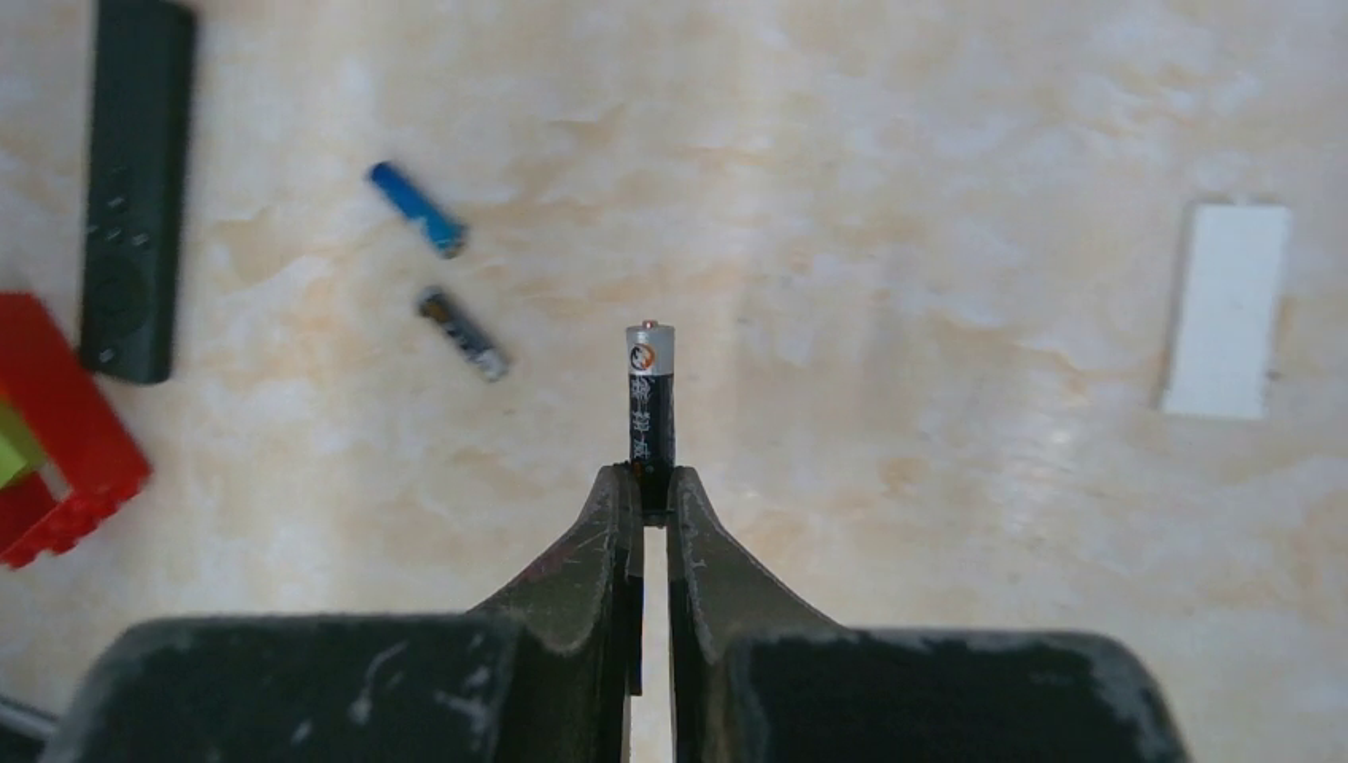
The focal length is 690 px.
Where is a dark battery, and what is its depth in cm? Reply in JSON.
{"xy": [647, 337], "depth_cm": 13.6}
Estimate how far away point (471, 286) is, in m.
0.254
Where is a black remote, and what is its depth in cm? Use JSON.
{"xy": [161, 32], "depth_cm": 25.6}
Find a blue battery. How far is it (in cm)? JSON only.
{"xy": [442, 229], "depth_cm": 24.5}
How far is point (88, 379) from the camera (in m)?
0.296
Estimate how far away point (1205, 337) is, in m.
0.202
